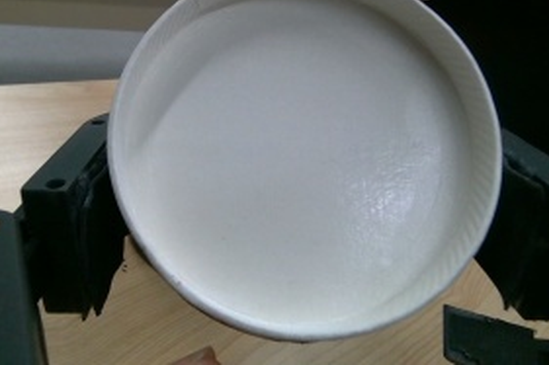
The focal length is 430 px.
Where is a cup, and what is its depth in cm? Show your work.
Pixel: (305, 151)
Opposite edges: (108, 151), (501, 151)
Size in pixels = 501 - 108 = 393 px
Physical size: about 7.1 cm
Distance = focal length * physical size / size in pixels = 430 * 7.1 / 393 = 7.8 cm
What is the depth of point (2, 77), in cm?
170.7
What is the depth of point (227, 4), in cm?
8.7
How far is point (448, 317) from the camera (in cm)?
19.8
